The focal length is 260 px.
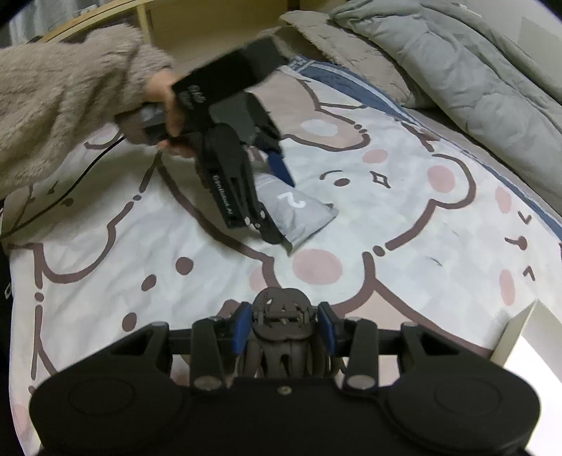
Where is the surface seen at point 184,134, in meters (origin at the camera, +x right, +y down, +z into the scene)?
(-0.092, -0.100, 0.210)

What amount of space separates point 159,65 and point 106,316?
24.9 cm

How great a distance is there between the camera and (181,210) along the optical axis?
293 mm

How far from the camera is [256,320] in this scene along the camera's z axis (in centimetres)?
13.0

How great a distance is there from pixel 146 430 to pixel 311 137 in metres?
0.416

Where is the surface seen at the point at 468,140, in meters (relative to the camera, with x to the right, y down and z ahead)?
(0.389, -0.222, 0.429)

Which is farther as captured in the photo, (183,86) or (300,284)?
(300,284)

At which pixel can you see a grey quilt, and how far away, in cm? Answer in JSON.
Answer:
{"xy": [474, 70], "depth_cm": 36.4}

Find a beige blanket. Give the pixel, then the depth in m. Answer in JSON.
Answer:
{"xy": [337, 39], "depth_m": 0.463}

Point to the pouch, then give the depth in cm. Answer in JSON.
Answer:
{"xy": [302, 210], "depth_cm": 26.8}

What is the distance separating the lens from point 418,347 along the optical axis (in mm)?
69

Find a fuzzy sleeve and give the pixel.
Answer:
[63, 105]

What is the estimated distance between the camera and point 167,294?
226 millimetres

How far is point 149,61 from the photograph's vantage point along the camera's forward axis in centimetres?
17.8

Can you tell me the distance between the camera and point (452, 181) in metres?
0.300

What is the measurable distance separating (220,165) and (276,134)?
0.416 ft

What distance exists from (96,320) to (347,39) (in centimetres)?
69.1

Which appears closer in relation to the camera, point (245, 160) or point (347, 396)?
point (347, 396)

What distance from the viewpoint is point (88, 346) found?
0.184m

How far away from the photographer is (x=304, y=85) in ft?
1.590

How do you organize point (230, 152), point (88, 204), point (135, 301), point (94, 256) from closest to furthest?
point (230, 152) → point (135, 301) → point (94, 256) → point (88, 204)
